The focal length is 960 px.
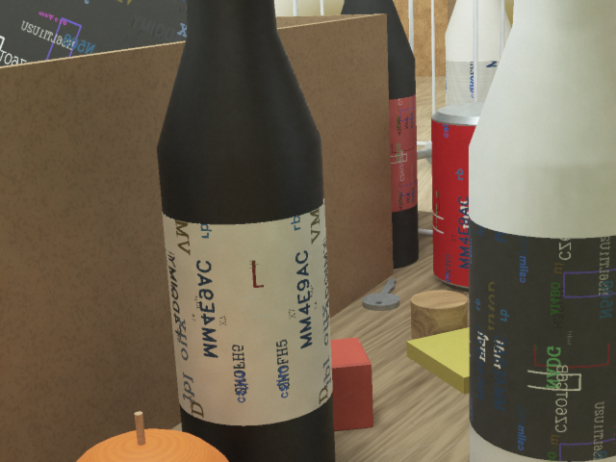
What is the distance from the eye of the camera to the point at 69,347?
37.1 centimetres

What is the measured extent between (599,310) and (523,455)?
5.6cm

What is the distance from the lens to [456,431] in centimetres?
41.9

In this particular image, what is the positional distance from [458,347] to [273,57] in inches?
8.57

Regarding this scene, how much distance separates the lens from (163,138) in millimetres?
337

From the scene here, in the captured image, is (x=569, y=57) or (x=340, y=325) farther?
(x=340, y=325)

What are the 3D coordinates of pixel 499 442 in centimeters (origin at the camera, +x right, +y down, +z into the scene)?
(6.4, 7.1, 32.0)

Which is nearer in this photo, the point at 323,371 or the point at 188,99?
the point at 188,99

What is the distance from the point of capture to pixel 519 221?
29.6cm

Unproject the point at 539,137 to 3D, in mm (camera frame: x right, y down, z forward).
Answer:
(70, -28, 288)

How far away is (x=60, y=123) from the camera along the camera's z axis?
35.6 centimetres

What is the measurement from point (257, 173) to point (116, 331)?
0.113 meters

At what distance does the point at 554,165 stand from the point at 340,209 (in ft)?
0.927

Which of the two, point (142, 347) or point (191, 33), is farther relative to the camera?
point (142, 347)

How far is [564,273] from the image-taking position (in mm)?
294

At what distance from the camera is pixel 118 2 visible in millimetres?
503

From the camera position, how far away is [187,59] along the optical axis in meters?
0.331

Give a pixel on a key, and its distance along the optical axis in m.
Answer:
(382, 298), 0.582 m
